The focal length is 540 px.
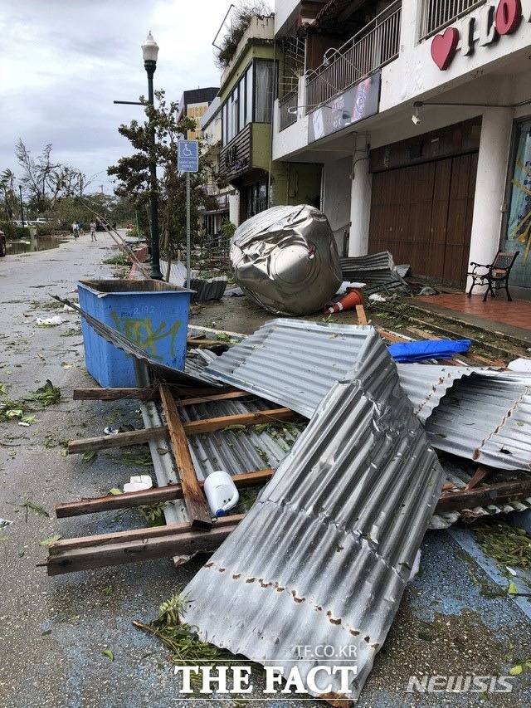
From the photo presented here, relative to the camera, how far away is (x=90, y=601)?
8.13ft

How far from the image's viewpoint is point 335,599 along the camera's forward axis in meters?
2.21

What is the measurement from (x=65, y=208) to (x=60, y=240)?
19106mm

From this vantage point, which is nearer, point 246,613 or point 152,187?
point 246,613

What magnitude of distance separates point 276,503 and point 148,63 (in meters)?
12.1

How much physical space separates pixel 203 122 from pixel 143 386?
133 ft

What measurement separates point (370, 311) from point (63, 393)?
19.3 feet

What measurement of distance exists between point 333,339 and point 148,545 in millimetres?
2535

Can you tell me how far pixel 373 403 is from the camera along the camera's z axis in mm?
3172

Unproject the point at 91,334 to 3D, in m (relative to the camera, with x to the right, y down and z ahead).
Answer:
(-1.83, -0.21, 5.63)

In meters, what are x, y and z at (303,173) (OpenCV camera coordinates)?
(1.46, -6.97, 20.73)

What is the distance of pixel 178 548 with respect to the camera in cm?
251

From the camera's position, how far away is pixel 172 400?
4270 millimetres

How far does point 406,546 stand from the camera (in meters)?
2.53

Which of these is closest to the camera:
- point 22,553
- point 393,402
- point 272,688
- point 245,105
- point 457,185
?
point 272,688

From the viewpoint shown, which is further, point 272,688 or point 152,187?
point 152,187

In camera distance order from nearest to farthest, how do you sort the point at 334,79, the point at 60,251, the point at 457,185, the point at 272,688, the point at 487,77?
the point at 272,688, the point at 487,77, the point at 457,185, the point at 334,79, the point at 60,251

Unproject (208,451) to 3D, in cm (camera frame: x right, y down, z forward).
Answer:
(-39, 68, 370)

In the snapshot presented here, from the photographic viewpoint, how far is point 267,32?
19562mm

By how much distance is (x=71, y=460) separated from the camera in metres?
3.99

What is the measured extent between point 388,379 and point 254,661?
2033mm

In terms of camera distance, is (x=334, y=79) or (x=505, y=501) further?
(x=334, y=79)

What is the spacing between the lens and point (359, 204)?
1630 centimetres
